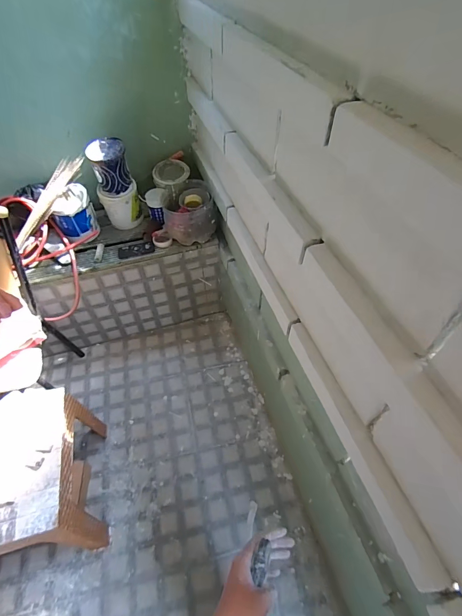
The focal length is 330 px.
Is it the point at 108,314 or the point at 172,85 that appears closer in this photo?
the point at 172,85

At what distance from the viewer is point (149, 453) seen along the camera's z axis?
4.847 feet

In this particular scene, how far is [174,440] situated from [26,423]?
0.636 meters

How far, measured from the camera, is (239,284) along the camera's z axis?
1416 mm

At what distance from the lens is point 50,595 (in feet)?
3.771

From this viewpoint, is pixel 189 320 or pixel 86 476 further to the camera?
pixel 189 320

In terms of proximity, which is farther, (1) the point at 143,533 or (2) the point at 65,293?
(2) the point at 65,293

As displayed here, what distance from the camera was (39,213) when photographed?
1.462 m

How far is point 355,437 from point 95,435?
1256 millimetres

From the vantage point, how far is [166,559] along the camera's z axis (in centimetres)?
123.3

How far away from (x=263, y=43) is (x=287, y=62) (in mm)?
126

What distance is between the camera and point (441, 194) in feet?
1.249

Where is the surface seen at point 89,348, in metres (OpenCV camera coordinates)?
(-0.792, 0.225, 1.839)

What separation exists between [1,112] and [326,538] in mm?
2152

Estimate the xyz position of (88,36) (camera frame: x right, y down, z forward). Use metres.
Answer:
(-0.542, -1.033, 1.252)

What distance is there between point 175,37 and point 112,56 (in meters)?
0.260

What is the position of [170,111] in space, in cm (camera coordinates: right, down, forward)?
(-27.6, -90.5, 151.3)

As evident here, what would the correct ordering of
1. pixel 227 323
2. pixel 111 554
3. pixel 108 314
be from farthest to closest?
pixel 227 323
pixel 108 314
pixel 111 554

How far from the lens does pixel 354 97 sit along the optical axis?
1.702 ft

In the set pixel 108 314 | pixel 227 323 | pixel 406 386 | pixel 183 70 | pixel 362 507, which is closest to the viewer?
pixel 406 386

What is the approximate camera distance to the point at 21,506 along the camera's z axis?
3.159 ft

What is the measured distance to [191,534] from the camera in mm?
1298

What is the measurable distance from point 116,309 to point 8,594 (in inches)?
46.04
